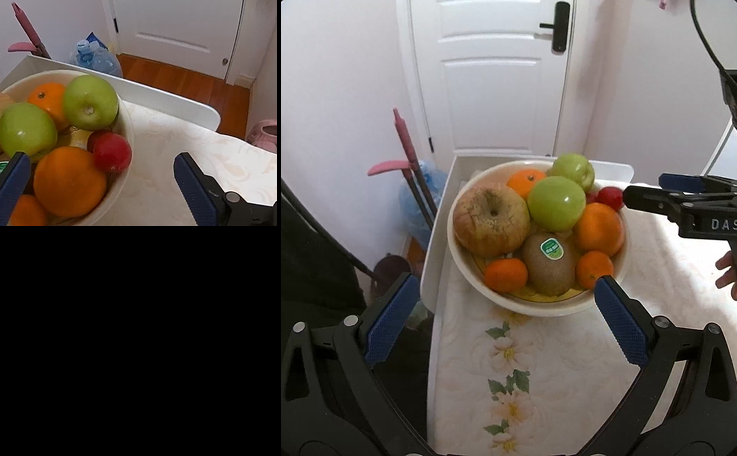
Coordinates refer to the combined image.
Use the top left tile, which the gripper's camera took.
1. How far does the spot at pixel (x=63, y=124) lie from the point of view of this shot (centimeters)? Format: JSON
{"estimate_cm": 19.4}
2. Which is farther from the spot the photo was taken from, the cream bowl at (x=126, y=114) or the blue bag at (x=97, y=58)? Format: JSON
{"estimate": "blue bag"}
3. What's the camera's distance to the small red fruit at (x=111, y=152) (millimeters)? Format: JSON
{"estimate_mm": 149}
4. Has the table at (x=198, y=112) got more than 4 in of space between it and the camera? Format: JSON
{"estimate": true}
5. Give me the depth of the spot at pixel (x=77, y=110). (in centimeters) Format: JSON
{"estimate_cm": 17.0}
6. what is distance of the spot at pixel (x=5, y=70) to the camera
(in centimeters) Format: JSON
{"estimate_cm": 68.8}
